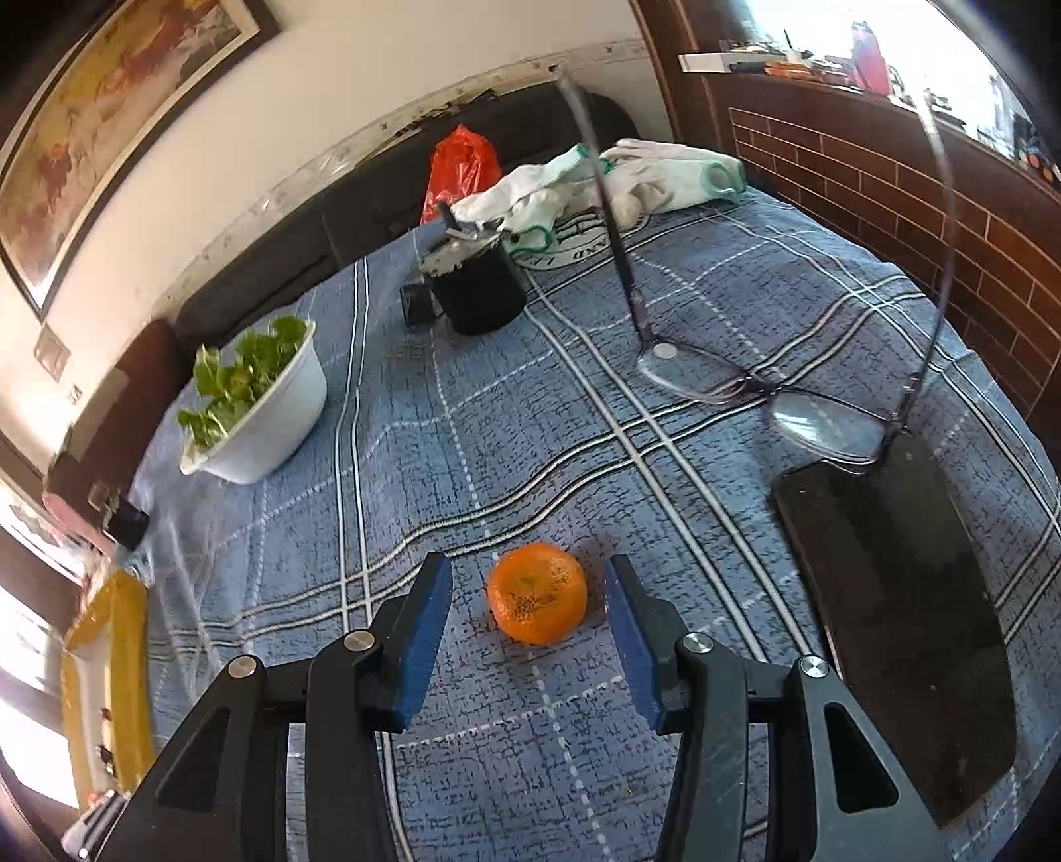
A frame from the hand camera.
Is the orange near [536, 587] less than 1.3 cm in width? no
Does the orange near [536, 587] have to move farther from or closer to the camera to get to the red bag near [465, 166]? farther
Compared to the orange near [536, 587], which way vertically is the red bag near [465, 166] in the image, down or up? up
